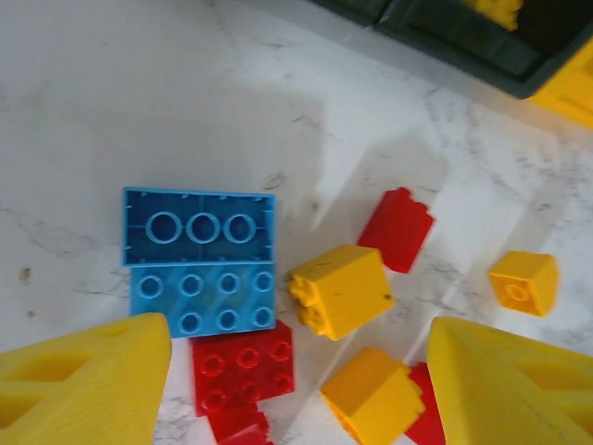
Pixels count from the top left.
(1) If the picture were rotated 90 degrees clockwise, would the flat red lego at (243,372) appear below or above the yellow lego at (375,394)?
Solution: above
(2) Would the flat red lego at (243,372) have to move leftward in the image to sit directly above or below the yellow lego at (375,394)?
Solution: no
